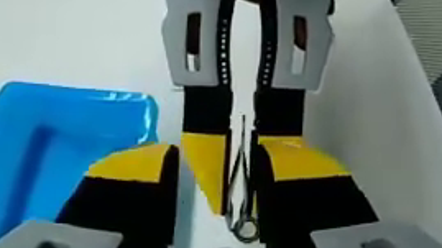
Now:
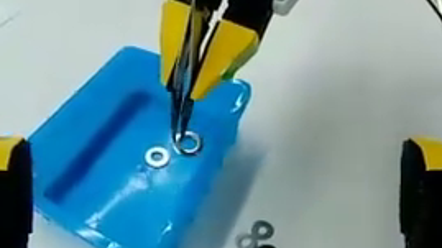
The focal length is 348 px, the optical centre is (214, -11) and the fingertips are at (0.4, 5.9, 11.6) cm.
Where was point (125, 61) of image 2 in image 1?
[11, 102]
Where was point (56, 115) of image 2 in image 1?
out of view
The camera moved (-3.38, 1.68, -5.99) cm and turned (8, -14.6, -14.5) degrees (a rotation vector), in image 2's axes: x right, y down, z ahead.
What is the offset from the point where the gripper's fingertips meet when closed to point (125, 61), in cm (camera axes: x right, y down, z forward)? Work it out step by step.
Match in image 1: (11, 102)
Lens distortion: too large to triangulate
Estimated depth ≈ 29.9 cm
Right of the camera ≈ -7.9 cm
Down from the camera ≈ 6.5 cm
From the fingertips = (right, down, depth) − fingertips = (-7.9, 6.5, 29.9) − (0.4, 5.9, 11.6) = (-8.3, 0.6, 18.3) cm
Between the fingers? no
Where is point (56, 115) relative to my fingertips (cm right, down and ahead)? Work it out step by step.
Match in image 1: out of view, so can't triangulate
Estimated depth ≈ 22.4 cm
Right of the camera ≈ -11.6 cm
Down from the camera ≈ 9.3 cm
From the fingertips = (right, down, depth) − fingertips = (-11.6, 9.3, 22.4) − (0.4, 5.9, 11.6) = (-12.0, 3.4, 10.8) cm
Between the fingers? no
